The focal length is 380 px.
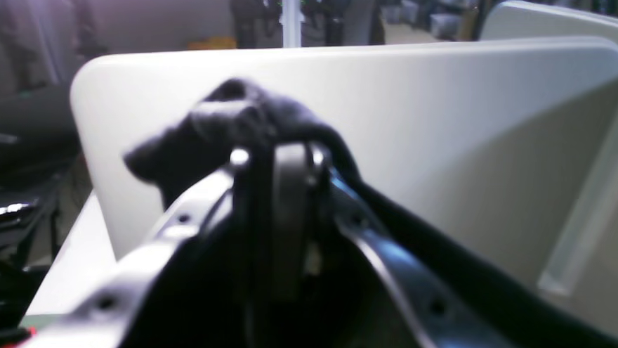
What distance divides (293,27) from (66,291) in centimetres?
97.4

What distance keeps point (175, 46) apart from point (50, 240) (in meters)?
0.788

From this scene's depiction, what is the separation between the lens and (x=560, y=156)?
1.985ft

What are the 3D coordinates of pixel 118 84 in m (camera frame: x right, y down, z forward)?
(-0.233, -0.109, 0.448)

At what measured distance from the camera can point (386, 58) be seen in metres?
0.487

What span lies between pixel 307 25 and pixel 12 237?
105.0cm

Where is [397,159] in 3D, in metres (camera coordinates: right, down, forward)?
(0.124, -0.019, 0.558)

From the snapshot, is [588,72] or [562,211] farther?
[562,211]

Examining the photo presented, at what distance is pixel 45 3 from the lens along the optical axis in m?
1.159

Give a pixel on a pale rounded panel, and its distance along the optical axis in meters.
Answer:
(447,140), 0.556 meters

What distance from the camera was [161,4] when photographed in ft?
4.105

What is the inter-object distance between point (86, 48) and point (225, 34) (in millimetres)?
477

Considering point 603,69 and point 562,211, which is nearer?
point 603,69

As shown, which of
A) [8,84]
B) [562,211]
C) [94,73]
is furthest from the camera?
[8,84]

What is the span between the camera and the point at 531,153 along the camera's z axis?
592 mm

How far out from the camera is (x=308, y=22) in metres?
1.305

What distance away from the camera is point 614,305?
0.670 metres

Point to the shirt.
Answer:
[235,124]

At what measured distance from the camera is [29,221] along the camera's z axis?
2.408 feet
